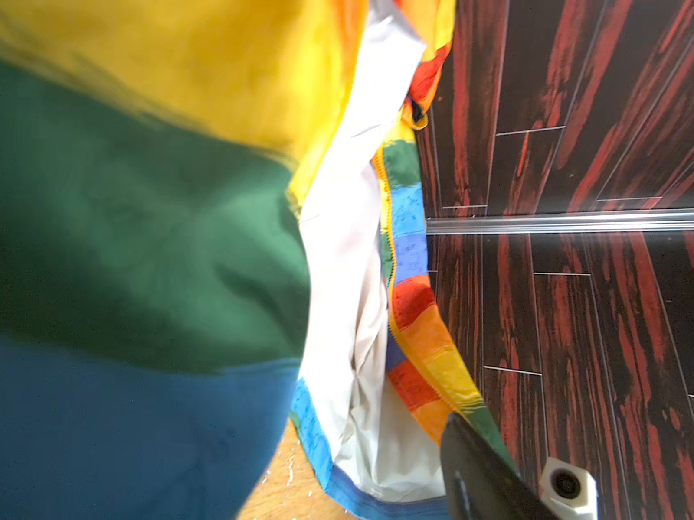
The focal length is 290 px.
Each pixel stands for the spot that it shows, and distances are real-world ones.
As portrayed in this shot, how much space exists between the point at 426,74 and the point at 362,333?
26.1 cm

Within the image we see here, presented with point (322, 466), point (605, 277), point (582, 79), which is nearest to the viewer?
point (322, 466)

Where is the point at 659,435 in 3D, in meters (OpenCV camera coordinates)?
(0.558, 0.294, 0.540)

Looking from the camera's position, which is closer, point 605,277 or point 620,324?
point 620,324

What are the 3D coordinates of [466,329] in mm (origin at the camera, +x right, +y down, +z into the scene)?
(288, 159, 719)

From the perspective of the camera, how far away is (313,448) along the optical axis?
211 mm

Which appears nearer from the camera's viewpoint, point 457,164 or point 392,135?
point 392,135

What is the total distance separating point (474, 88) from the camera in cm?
50.9

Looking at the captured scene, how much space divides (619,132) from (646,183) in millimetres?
173

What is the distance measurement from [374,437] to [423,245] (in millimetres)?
214

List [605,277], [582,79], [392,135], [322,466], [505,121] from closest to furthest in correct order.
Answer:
[322,466] < [392,135] < [582,79] < [505,121] < [605,277]

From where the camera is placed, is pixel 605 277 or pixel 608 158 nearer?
pixel 608 158

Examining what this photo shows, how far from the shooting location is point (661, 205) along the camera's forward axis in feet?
2.189

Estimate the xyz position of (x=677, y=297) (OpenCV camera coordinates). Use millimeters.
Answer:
(676, 73, 624)

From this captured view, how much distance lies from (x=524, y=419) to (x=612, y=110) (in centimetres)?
55.2

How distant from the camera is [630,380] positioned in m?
0.586

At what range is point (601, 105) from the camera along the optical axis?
495mm

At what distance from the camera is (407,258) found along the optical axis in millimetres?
357

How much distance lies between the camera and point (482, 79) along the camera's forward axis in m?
0.492

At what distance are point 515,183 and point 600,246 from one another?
10.02 inches

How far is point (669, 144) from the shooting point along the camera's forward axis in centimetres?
53.8

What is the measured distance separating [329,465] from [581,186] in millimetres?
736

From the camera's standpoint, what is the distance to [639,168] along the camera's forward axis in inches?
23.37
